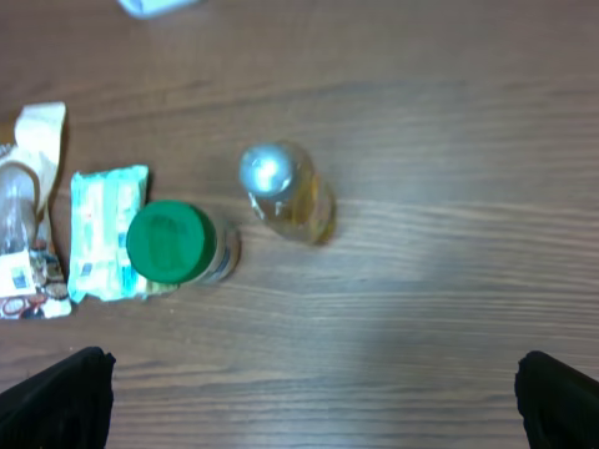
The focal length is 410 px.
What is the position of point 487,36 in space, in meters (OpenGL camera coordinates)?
(0.180, 0.180, -0.373)

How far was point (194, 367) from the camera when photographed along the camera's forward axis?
0.386 m

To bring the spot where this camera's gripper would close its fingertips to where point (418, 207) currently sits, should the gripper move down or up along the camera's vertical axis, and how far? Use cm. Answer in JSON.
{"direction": "up", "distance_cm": 5.0}

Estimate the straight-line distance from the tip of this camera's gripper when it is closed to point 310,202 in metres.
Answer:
0.178

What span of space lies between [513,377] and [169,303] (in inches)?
12.53

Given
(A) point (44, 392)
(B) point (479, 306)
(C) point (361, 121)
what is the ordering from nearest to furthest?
(A) point (44, 392)
(B) point (479, 306)
(C) point (361, 121)

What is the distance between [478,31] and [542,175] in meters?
0.151

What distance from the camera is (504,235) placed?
13.61 inches

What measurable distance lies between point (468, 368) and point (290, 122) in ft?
0.914

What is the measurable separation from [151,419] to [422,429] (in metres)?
0.248

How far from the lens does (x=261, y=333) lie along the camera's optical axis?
1.239ft

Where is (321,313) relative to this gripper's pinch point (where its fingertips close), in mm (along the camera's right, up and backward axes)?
(15, -47, -274)

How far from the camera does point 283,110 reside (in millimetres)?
403

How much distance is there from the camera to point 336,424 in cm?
35.3

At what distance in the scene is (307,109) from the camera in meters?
0.399

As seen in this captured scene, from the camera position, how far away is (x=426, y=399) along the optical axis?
340mm

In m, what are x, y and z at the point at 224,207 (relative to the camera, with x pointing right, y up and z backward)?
(-0.073, 0.017, -0.402)

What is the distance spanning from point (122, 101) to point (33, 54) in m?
0.133

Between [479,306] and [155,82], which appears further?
[155,82]

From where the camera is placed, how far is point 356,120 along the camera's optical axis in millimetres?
387

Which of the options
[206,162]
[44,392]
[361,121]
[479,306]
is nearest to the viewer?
[44,392]

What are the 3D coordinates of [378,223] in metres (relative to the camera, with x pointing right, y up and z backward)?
(0.074, 0.001, -0.369)

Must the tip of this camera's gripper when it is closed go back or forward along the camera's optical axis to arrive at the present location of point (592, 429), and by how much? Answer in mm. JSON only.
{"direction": "back", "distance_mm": 28}

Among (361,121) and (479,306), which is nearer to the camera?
(479,306)

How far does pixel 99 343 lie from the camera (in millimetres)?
408

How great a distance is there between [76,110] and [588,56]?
51.7 cm

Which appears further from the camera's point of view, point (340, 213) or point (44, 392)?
point (340, 213)
